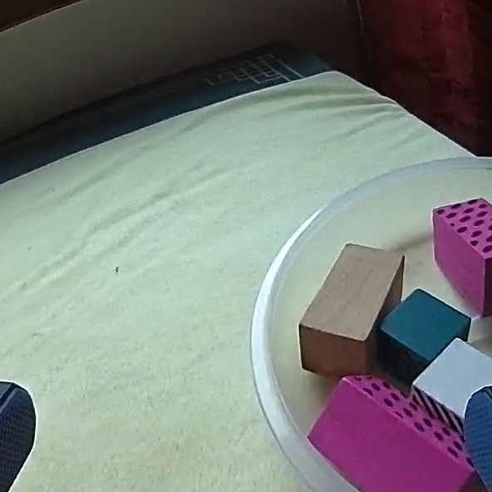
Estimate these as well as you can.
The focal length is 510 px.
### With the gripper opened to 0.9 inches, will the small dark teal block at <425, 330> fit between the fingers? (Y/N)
N

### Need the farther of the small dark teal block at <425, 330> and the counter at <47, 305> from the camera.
the counter

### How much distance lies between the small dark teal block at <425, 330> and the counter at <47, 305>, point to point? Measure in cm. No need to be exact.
22 centimeters

